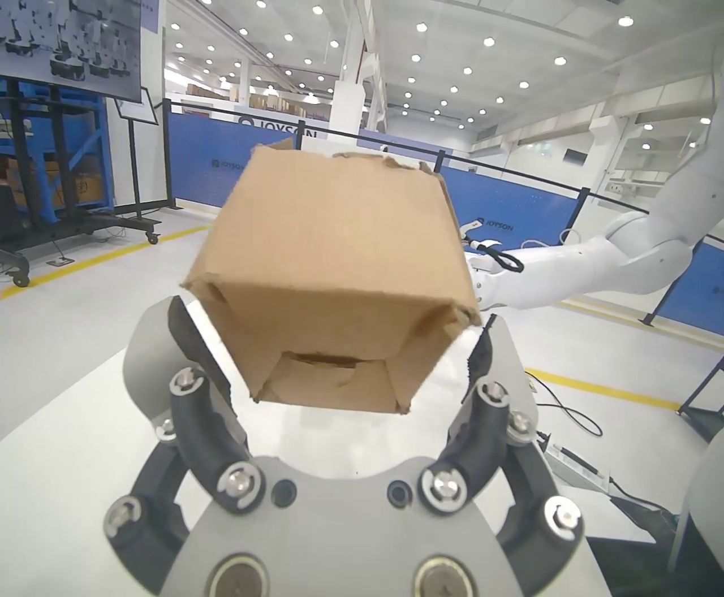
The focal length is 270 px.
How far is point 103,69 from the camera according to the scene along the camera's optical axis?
60.46 inches

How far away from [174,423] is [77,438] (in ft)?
0.96

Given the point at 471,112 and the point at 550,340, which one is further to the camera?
the point at 471,112

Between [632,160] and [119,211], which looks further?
[632,160]

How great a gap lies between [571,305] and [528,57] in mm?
4310

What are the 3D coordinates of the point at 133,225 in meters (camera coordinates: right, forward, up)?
(-1.709, 2.099, 0.629)

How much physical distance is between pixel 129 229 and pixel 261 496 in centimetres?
305.5

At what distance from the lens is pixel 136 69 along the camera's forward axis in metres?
1.76

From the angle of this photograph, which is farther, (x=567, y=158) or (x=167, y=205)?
(x=567, y=158)

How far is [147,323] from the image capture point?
8.5cm

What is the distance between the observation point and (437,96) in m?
5.21

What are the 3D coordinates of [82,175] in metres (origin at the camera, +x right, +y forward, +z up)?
(-2.223, 2.114, 1.080)

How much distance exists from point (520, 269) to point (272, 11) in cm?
594.6

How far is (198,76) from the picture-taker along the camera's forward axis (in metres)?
4.19

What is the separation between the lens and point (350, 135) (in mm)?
2615

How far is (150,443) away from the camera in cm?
25.8

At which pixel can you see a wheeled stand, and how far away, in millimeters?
(62, 158), 1628 millimeters

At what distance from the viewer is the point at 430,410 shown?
388 millimetres
